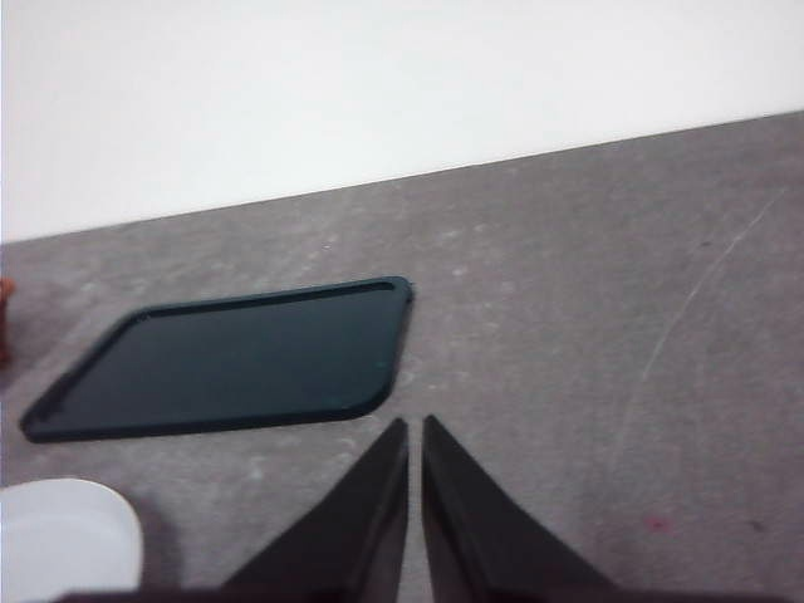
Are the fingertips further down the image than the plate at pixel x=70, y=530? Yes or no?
no
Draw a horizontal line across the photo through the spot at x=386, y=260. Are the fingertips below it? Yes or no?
yes
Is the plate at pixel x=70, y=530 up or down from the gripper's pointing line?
down
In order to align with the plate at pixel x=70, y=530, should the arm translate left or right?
left
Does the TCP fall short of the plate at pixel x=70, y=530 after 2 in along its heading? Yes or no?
yes
